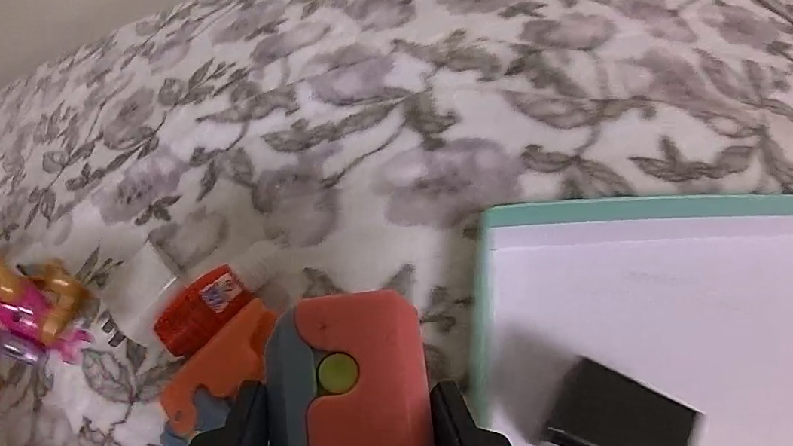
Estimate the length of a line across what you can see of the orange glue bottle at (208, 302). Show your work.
Actual size: about 7.7 cm
Endpoints: (163, 345), (271, 243)
Size in the image = sqrt((271 - 163)^2 + (345 - 243)^2) = 149 px
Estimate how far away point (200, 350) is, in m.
0.201
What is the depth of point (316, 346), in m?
0.111
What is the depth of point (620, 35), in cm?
23.3
